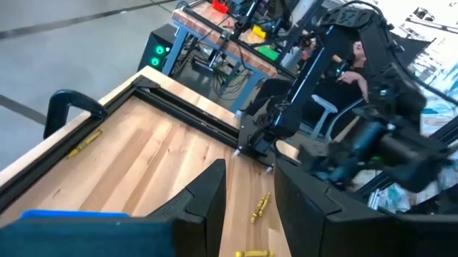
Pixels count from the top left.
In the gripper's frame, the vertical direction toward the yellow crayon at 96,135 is down.
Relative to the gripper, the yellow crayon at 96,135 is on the left.
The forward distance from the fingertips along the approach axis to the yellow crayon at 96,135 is 12.3in.
